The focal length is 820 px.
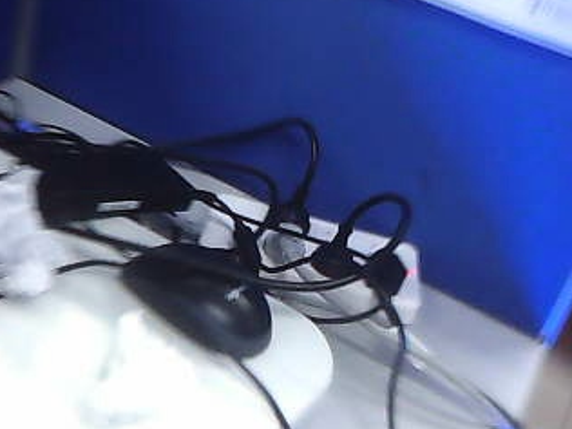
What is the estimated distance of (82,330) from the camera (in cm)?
51.6

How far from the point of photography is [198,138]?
0.816 metres

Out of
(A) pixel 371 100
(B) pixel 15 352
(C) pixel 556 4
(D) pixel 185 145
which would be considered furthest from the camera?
(D) pixel 185 145

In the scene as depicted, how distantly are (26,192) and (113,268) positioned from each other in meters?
0.079

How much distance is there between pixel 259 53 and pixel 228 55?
34 mm

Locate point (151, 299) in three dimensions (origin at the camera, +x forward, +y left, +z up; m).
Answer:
(0.533, 0.087, -0.055)

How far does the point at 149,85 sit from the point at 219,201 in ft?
0.637

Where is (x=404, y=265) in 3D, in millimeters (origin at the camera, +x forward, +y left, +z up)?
(690, -98, -41)

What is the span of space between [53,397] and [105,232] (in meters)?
0.160

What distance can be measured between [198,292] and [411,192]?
0.273 meters

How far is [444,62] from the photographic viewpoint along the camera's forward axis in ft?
2.183

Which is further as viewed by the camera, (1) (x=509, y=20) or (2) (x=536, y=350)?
(2) (x=536, y=350)

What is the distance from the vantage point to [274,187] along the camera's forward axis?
0.752m

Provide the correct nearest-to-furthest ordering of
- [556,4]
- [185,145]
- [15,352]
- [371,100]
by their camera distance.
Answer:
[15,352] → [556,4] → [371,100] → [185,145]

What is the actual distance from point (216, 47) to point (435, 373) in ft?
1.150

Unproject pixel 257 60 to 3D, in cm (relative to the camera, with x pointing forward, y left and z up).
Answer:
(74.7, 2.6, 14.2)

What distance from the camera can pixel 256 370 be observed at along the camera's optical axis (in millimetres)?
525

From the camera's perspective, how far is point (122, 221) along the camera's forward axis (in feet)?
2.023

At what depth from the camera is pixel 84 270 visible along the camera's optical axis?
1.835 ft

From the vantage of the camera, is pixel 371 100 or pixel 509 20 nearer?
pixel 509 20

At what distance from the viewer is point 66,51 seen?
85.6cm

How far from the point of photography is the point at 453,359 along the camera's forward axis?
0.676 m

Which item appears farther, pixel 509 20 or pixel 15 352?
pixel 509 20
